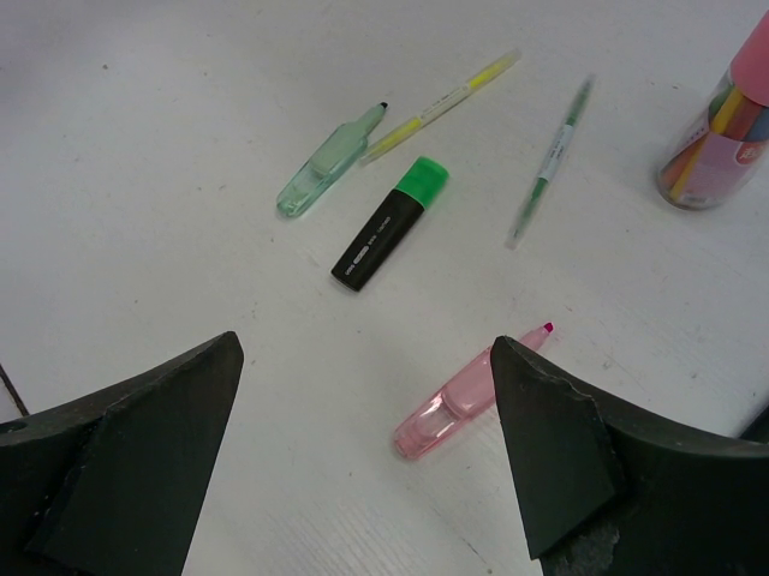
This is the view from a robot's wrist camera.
> How wide is the black green-capped short marker, for grasping purposes? Measure in millimeters. No need to be exact. Answer in JSON.
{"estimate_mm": 26}
> Check the length of the black green-capped short marker. Measure in millimeters. No need to be exact. Answer in JSON.
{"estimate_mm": 106}
> dist the thin green pen at x=561, y=141 to the black green-capped short marker at x=417, y=189? Measure in millimeters. No need to be exact. Answer in JSON.
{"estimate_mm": 111}
